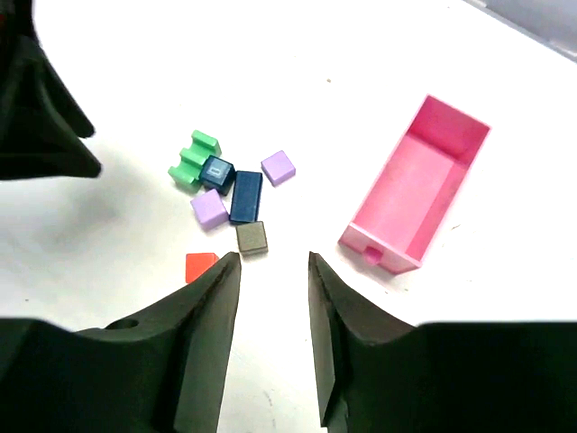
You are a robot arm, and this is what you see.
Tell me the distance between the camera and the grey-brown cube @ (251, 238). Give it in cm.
36.2
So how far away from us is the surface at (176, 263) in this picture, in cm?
38.2
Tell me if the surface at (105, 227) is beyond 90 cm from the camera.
no
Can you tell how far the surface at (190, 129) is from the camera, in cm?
42.4
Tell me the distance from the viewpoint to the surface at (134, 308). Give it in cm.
37.0
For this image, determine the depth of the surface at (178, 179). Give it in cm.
38.3
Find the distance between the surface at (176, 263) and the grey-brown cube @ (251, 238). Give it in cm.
9.0
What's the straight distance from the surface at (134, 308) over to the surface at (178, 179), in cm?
14.3
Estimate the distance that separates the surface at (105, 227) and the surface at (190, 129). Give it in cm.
15.0
